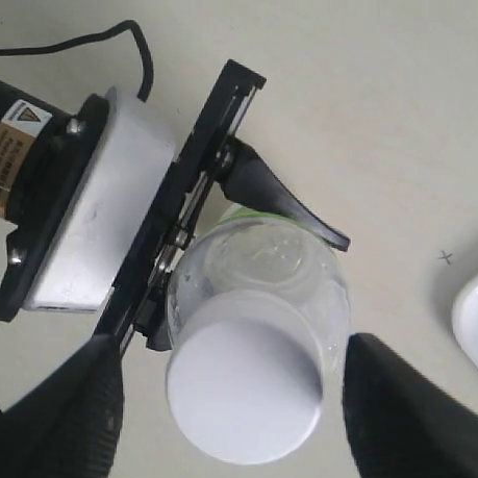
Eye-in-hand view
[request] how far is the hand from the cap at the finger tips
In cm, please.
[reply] It measures 0.8 cm.
